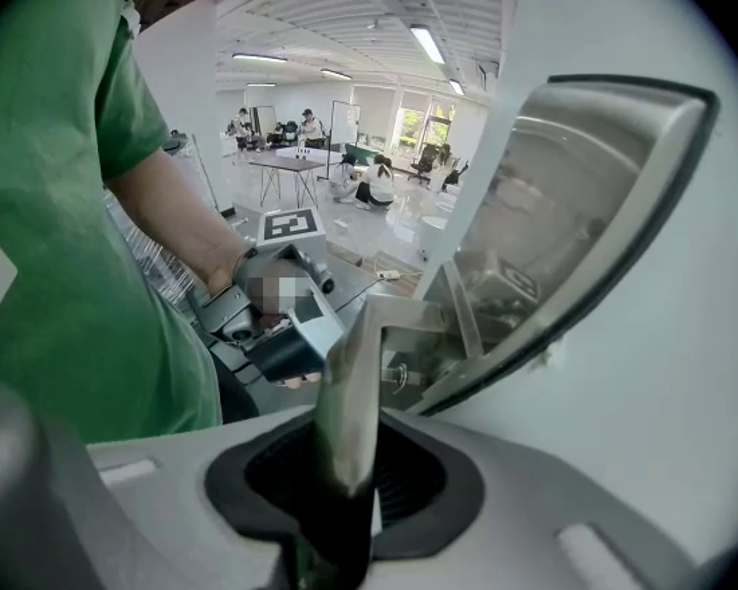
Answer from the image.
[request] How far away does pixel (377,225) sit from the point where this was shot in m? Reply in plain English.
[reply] 2.88 m or so.
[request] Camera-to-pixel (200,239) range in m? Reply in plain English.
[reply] Somewhere near 0.19 m.
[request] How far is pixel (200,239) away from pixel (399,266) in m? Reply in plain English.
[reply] 2.01 m or so.
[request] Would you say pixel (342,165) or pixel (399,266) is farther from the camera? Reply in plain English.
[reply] That would be pixel (342,165).
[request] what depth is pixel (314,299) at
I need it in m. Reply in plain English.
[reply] 0.16 m, roughly.
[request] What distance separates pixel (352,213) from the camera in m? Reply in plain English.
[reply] 3.03 m from the camera.
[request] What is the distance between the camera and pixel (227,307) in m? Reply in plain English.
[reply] The camera is 0.16 m from pixel (227,307).
